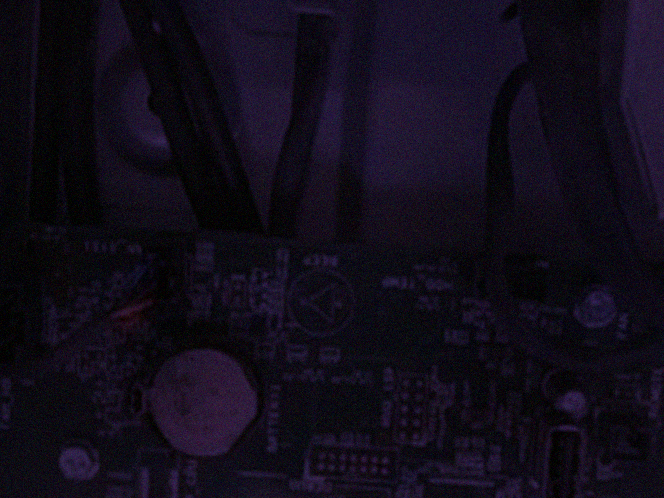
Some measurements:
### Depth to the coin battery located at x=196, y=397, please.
7.7 inches

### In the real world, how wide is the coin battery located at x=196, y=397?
0.8 inches

